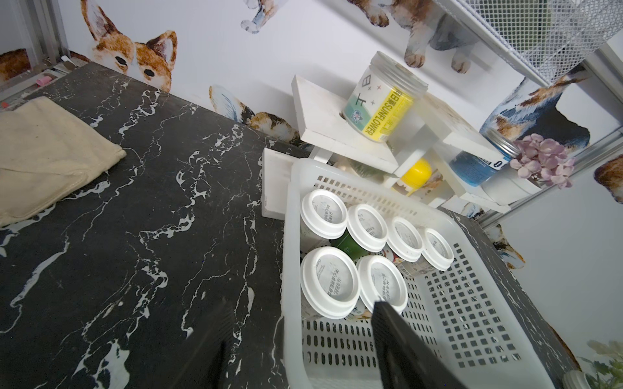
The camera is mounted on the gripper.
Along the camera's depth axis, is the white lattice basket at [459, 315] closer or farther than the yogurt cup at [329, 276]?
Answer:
farther
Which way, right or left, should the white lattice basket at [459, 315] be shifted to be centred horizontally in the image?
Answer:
left
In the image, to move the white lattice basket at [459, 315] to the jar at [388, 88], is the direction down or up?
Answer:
up
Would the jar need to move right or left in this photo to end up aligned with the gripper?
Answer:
left
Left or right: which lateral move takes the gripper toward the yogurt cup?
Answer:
right
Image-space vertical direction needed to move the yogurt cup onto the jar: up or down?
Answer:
up
